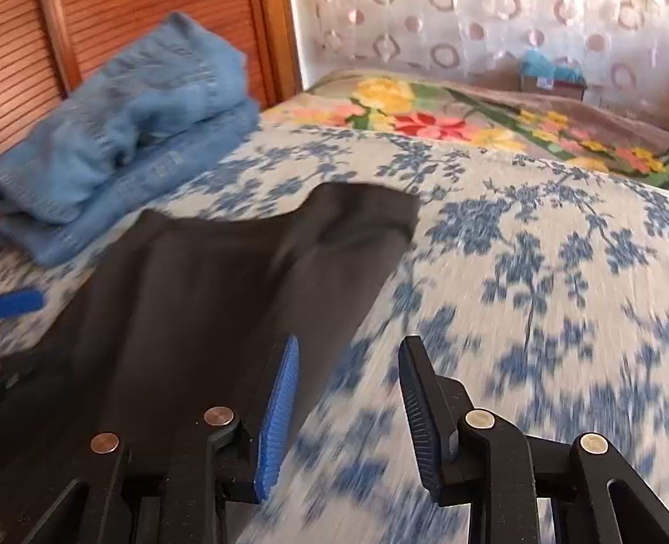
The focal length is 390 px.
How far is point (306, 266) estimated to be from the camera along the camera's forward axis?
199 millimetres

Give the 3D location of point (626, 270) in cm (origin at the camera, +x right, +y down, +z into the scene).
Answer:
(19.0, 0.2, 20.1)

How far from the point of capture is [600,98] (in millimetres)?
1396

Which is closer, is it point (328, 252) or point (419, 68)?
point (328, 252)

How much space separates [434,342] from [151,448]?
15.1 cm

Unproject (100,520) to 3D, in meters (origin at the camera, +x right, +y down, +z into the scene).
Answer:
(-0.040, 0.043, 0.047)

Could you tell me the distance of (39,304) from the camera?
0.217 m

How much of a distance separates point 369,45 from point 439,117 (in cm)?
113.9

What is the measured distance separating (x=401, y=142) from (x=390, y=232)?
0.159m

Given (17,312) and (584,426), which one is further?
(17,312)

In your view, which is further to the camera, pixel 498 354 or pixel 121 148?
pixel 121 148

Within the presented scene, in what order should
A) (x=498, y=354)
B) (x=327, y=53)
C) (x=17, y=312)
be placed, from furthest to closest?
(x=327, y=53) > (x=17, y=312) > (x=498, y=354)

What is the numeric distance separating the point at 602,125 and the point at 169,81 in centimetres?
116.8

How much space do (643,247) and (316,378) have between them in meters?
0.240

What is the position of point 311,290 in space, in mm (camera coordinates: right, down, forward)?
(-11, 9, 191)

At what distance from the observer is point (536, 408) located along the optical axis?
156mm

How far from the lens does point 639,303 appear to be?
182 mm

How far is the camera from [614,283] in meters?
0.196

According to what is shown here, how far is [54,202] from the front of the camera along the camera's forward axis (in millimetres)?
241

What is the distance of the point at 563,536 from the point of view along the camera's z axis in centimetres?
5.4

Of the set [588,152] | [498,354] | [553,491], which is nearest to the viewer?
[553,491]

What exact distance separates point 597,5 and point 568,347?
74.76 inches

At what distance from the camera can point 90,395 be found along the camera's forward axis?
6.58 inches
